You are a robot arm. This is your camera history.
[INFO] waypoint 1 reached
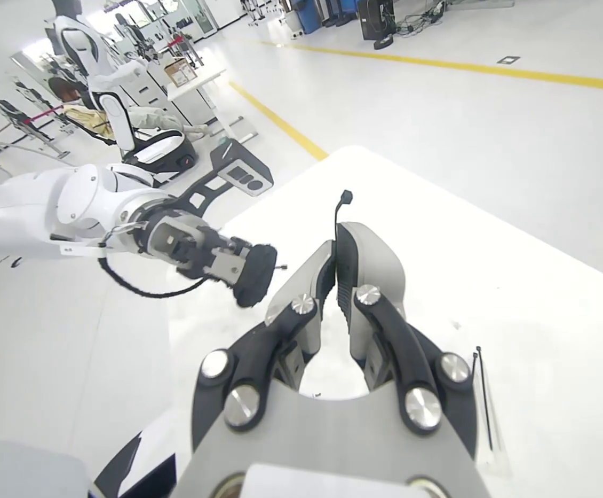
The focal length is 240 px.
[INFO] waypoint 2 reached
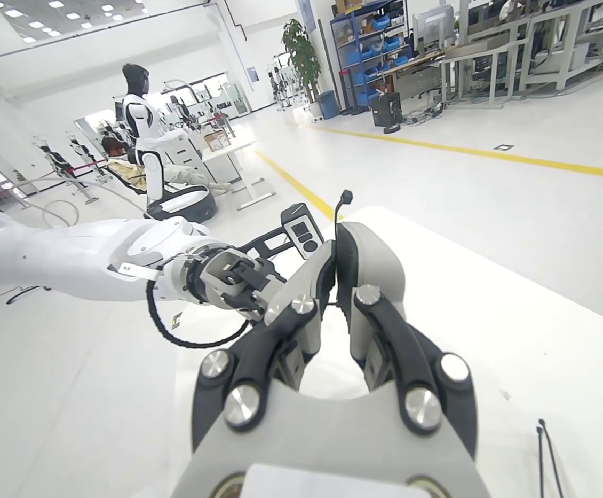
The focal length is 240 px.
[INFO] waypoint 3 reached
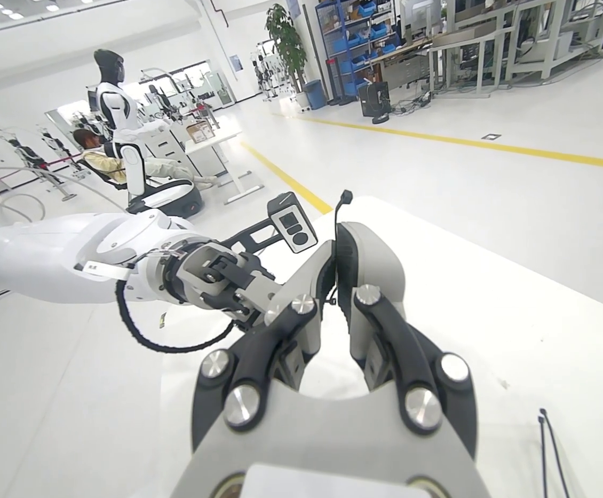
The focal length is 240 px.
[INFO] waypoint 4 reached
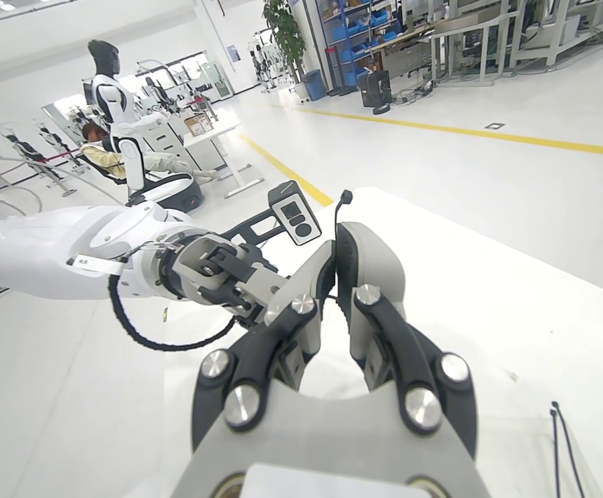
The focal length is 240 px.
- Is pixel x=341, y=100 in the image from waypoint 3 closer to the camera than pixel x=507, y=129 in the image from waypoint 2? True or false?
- false
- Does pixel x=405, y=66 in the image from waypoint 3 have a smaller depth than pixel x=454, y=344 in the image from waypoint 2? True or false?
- false
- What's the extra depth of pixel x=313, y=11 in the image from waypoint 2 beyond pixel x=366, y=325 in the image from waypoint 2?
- 377.1 centimetres
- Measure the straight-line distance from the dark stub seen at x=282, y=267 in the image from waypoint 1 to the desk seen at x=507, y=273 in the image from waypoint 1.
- 37.0 centimetres
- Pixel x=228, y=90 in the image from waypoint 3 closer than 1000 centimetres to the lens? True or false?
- true
